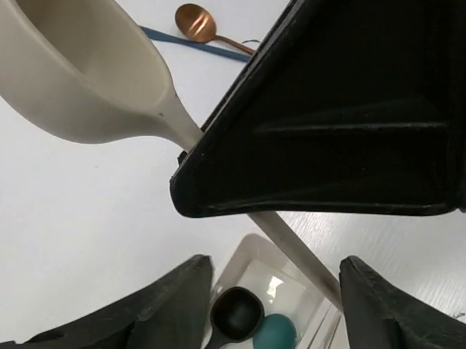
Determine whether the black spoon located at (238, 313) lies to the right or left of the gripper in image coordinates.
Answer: Left.
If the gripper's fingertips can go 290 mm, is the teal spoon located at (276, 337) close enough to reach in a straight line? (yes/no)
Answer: Yes.
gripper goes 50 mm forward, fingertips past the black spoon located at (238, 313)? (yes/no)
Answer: No.
